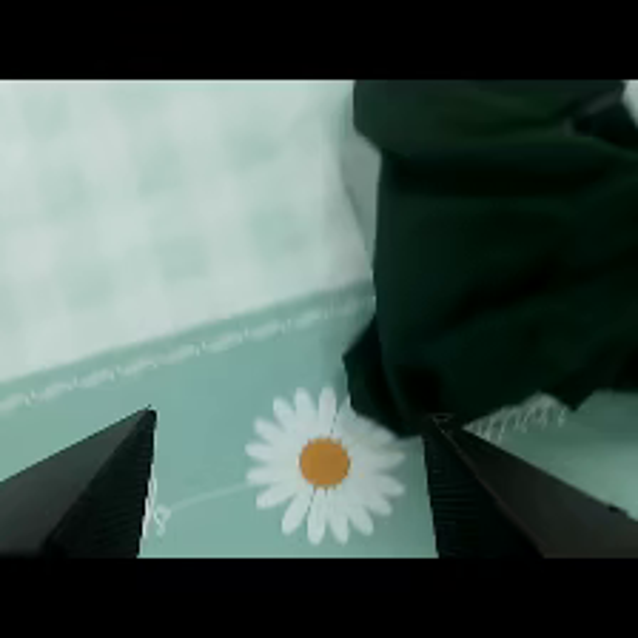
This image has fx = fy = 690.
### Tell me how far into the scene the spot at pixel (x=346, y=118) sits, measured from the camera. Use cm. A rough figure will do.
56 centimetres.

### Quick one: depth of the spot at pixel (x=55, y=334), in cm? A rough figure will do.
54 centimetres.

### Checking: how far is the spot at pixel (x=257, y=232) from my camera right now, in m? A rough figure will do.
0.55 metres.

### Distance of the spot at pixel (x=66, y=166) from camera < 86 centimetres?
Yes.

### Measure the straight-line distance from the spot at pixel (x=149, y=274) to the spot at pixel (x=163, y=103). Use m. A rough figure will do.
0.15 metres.

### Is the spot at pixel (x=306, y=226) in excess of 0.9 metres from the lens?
No.

